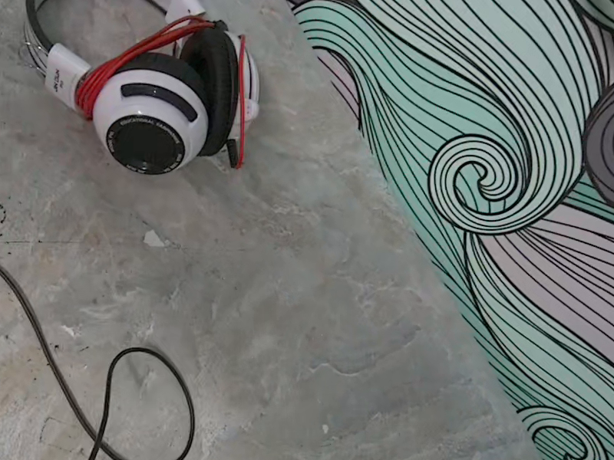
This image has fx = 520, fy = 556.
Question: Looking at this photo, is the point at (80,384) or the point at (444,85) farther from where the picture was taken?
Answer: The point at (444,85) is the more distant one.

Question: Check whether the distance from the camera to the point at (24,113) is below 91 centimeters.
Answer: Yes.

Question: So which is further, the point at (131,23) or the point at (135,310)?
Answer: The point at (131,23), I'd say.

